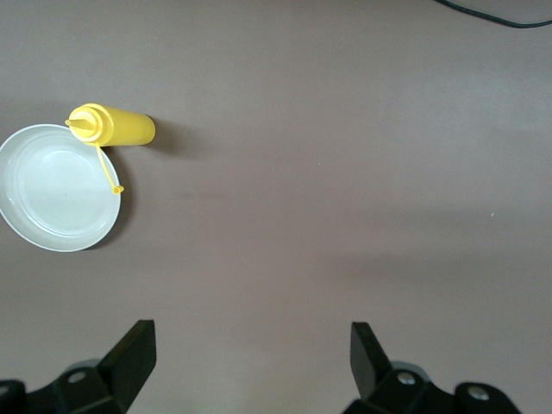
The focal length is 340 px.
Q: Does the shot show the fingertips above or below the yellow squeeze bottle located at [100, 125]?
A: below
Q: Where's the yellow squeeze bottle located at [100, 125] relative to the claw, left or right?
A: left
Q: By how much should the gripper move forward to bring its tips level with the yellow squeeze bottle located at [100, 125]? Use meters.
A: 0.220 meters
